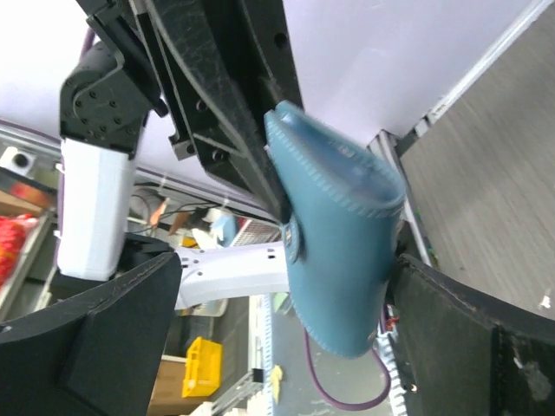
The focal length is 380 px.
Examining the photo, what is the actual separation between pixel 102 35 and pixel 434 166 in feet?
1.511

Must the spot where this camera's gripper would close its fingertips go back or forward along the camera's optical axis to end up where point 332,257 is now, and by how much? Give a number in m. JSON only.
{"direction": "back", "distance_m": 0.018}

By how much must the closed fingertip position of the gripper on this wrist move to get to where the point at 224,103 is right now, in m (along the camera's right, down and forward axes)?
(-0.026, -0.066, 0.016)

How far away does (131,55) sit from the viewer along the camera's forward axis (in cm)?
26.7

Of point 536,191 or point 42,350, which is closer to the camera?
point 42,350

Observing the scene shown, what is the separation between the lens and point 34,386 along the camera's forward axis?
0.065 m

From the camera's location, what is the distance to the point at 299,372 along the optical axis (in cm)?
70.2

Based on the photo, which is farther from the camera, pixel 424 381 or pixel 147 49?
pixel 147 49

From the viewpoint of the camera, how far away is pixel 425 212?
0.534 meters

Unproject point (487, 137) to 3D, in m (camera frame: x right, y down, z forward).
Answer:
(0.272, -0.091, 0.474)

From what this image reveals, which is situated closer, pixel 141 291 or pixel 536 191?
pixel 141 291

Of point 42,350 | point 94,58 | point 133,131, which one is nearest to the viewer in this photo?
point 42,350

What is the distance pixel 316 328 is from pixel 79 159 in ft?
0.844

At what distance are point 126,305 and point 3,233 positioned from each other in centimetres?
413.1

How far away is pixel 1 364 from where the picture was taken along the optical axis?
5.7 cm

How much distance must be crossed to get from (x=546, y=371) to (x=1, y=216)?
448.4 centimetres

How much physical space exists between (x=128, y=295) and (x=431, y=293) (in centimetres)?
8.3

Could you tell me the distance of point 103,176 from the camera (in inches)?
13.04

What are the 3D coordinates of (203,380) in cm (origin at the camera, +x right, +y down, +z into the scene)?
(-63.5, 149.0, 322.2)

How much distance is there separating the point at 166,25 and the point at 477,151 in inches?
17.57

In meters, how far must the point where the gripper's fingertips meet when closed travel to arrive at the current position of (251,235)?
0.827

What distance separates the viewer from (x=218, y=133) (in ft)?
0.643

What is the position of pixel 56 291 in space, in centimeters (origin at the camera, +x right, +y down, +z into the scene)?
(-22.9, 8.7, 39.4)

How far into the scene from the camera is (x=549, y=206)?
375 mm

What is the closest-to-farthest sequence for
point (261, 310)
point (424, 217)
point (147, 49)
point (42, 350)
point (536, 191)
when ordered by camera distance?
1. point (42, 350)
2. point (147, 49)
3. point (536, 191)
4. point (424, 217)
5. point (261, 310)

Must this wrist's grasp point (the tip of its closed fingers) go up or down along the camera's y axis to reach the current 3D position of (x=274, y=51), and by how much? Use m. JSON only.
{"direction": "up", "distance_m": 0.094}

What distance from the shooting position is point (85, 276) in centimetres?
39.3
